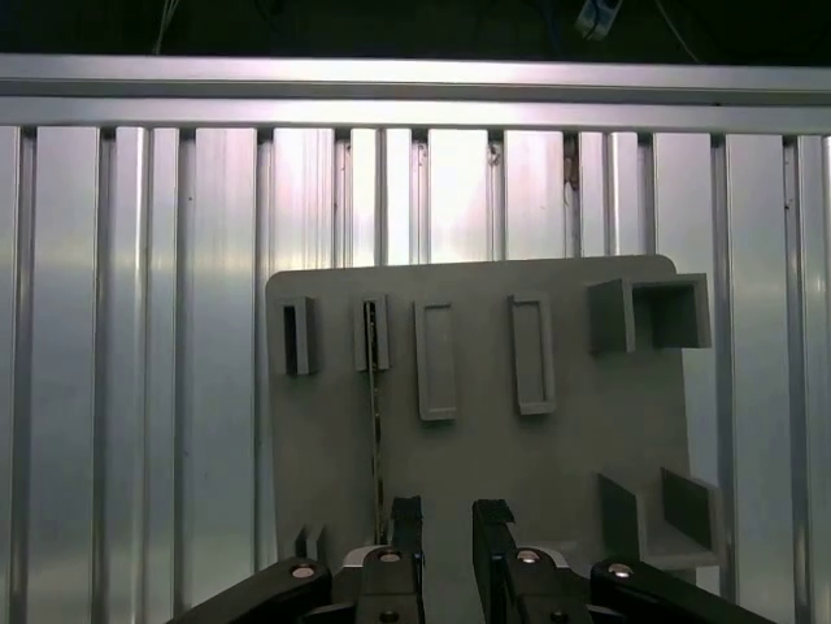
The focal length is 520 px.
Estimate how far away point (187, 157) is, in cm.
26.5
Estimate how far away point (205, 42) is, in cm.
107.5
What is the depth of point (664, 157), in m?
0.269
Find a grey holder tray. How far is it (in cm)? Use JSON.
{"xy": [529, 377], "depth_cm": 24.6}
